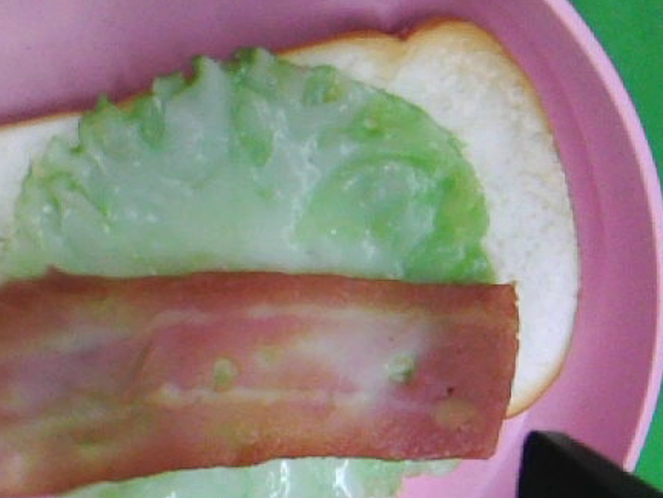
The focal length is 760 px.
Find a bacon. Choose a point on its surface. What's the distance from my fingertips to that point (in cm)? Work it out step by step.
Where the fingertips would meet: at (237, 490), depth ≈ 12.1 cm
Bacon: at (82, 378), depth ≈ 15.6 cm
Forward = object depth − fingertip depth = 15.6 − 12.1 = 3.5 cm
Right of the fingertips ≈ -3.2 cm
Down from the fingertips ≈ -1.4 cm
Total distance = √(forward² + right² + down²) = √(3.5² + (-3.2)² + (-1.4)²) = 4.9 cm
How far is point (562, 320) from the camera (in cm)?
18.0
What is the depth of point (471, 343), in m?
0.170
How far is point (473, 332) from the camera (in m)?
0.169
